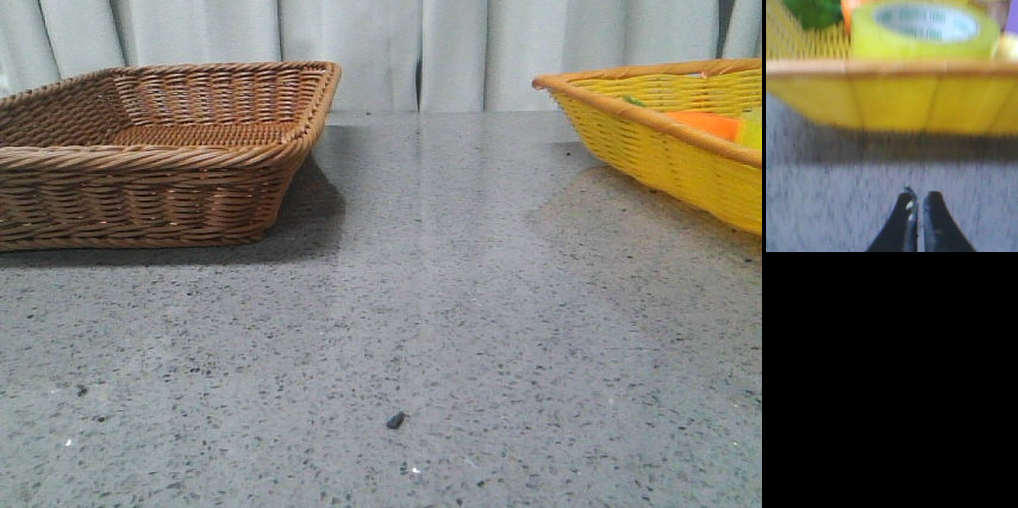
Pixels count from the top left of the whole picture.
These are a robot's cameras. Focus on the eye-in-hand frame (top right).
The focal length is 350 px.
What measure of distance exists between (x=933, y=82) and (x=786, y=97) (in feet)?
0.264

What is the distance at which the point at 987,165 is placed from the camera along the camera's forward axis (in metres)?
0.219

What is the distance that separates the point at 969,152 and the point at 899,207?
137 mm

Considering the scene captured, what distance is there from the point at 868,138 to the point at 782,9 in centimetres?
13.5

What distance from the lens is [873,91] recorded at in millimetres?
187

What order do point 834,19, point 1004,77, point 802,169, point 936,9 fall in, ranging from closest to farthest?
point 1004,77
point 802,169
point 936,9
point 834,19

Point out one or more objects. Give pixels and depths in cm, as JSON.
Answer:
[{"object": "tape", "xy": [925, 29], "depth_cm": 30.4}, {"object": "yellow basket", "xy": [921, 98], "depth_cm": 19.4}]

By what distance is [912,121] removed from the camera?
0.218 m

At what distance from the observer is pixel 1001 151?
232mm

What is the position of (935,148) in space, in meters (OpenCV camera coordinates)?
(0.029, 0.015, 0.231)

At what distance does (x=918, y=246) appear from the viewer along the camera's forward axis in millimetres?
99

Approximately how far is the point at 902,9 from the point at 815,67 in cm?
14.9

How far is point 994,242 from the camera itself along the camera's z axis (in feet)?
0.566

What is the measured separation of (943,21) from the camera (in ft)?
0.972

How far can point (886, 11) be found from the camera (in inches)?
11.15

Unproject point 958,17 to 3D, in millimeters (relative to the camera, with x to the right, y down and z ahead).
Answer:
(55, -90, 286)

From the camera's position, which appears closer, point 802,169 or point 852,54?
point 802,169

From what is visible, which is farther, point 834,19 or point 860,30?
point 834,19
